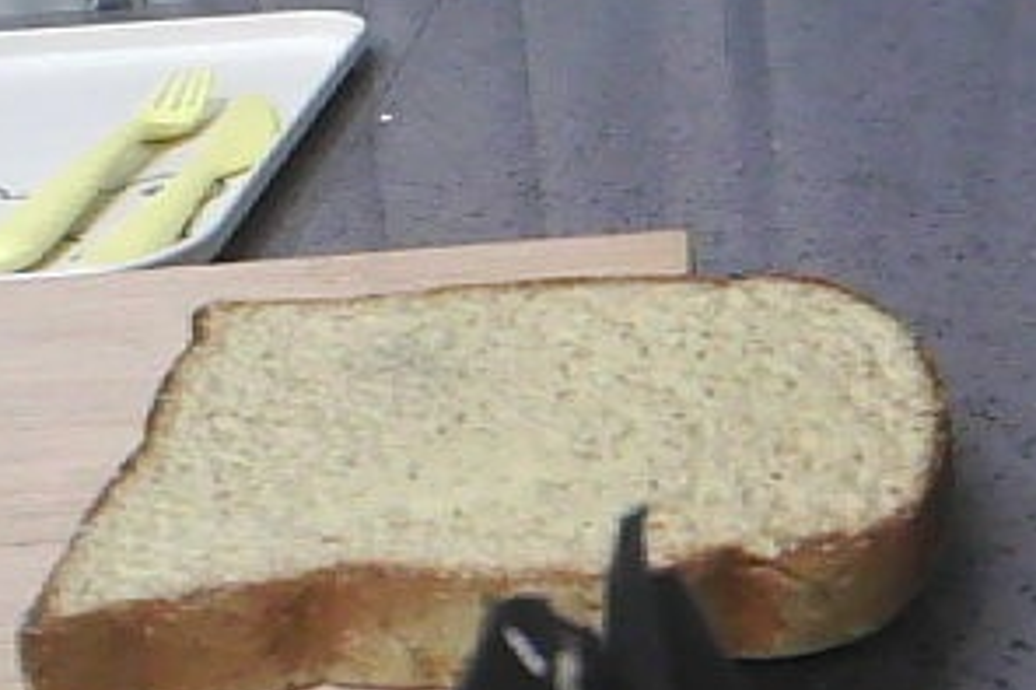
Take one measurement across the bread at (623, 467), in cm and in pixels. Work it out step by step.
Actual span ≈ 14.0 cm
Opposite edges: (83, 522), (950, 434)
Apparent span = √((950 − 83)² + (522 − 434)²) = 871 px
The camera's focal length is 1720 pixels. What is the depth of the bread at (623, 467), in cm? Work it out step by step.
Depth = focal length × actual span ÷ apparent span = 1720 × 14.0 ÷ 871 = 27.6 cm
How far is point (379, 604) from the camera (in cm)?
25.4
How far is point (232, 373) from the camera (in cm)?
32.7
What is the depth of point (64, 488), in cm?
32.9
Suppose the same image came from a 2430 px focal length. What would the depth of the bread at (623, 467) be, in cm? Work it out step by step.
Depth = focal length × actual span ÷ apparent span = 2430 × 14.0 ÷ 871 = 39.1 cm
